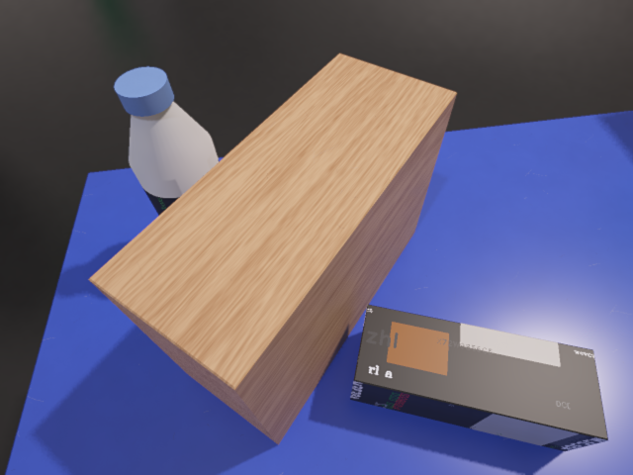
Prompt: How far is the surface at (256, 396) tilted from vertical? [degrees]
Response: 0 deg.

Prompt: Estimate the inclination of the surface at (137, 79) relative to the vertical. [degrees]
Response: 90 deg.

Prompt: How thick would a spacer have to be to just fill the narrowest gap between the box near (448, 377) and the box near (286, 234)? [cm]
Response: 0.7 cm.

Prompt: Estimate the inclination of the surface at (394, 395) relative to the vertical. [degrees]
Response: 1 deg.

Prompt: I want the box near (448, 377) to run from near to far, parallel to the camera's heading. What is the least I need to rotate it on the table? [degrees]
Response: 74 deg.

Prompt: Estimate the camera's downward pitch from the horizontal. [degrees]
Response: 55 deg.

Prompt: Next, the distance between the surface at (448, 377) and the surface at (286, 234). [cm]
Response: 14.5 cm.

